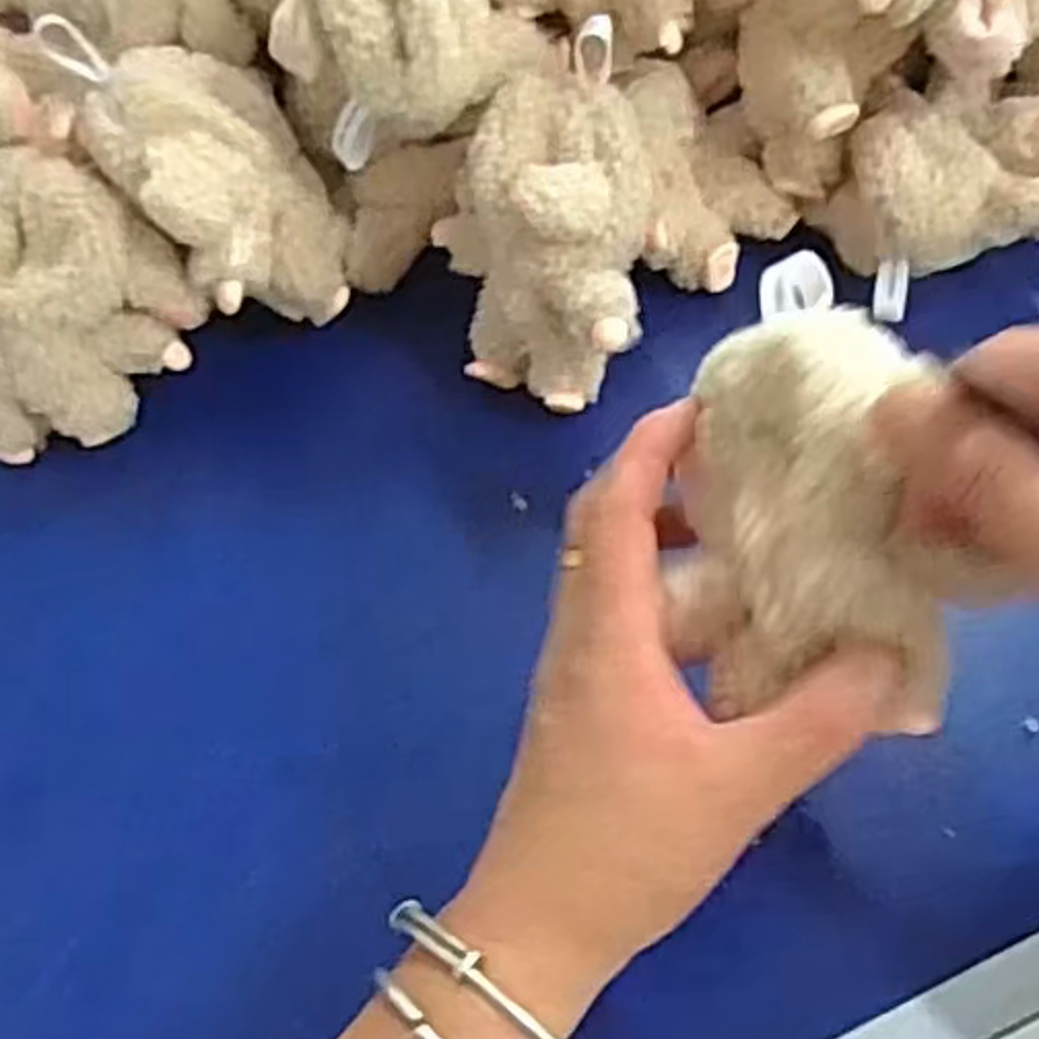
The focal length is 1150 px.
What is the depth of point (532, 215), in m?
0.41
